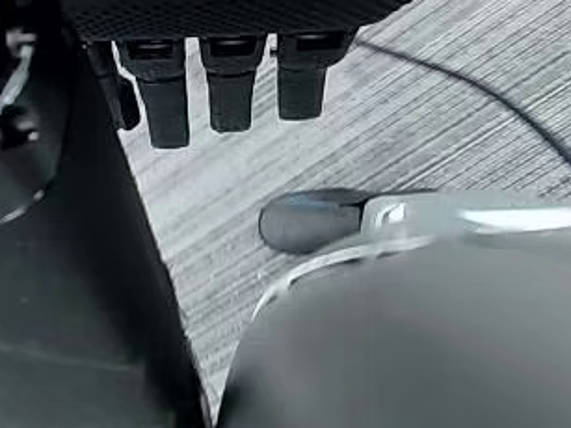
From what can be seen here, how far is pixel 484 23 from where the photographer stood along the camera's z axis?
62.4cm

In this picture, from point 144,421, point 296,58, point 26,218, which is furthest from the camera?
point 296,58

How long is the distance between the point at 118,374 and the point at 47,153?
0.115ft

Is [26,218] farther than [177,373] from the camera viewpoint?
No

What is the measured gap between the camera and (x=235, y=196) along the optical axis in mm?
624

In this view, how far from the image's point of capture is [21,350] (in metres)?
0.066

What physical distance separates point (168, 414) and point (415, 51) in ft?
1.945

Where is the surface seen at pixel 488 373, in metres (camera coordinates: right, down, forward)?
(0.028, 0.023, 0.092)

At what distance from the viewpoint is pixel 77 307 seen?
0.215 ft

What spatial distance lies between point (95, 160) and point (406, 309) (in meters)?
0.067

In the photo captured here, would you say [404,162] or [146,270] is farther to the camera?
[404,162]

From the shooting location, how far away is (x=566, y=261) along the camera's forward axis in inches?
4.82

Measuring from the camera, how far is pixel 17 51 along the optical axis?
5.2cm

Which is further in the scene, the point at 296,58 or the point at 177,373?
the point at 296,58

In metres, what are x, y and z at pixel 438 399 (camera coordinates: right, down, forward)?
(0.021, 0.027, 0.091)

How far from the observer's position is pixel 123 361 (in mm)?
74

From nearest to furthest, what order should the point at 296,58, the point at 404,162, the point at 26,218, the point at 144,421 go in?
the point at 26,218
the point at 144,421
the point at 296,58
the point at 404,162

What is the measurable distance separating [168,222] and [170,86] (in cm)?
49.9

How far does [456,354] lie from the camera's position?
97mm

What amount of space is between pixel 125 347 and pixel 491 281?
0.218 ft

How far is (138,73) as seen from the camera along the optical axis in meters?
0.131

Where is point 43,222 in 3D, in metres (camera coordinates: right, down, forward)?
(-0.026, 0.001, 0.057)

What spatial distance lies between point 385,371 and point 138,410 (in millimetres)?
41
